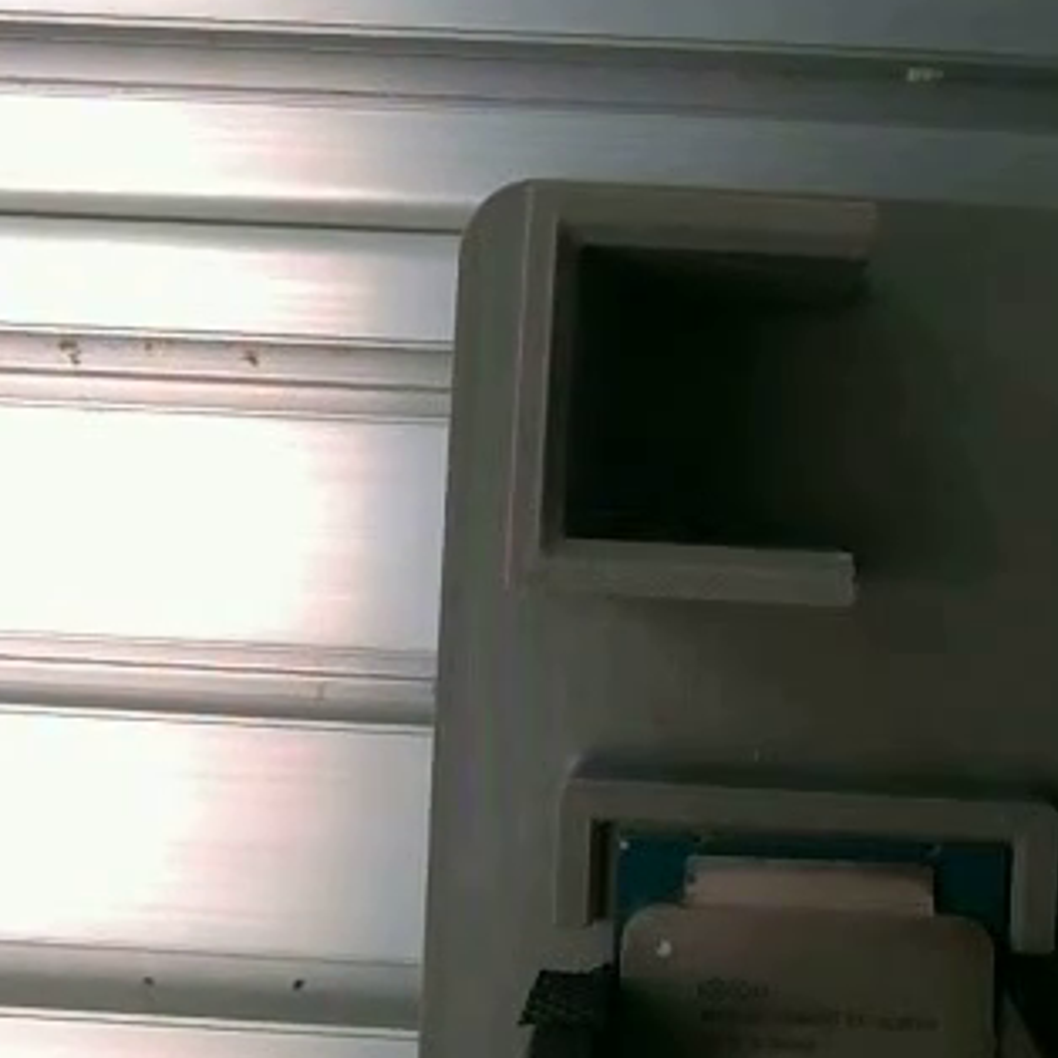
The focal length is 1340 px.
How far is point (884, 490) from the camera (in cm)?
16.4
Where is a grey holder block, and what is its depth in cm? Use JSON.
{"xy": [648, 490], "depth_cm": 16.3}
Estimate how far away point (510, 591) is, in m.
0.164
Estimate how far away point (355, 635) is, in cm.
17.1
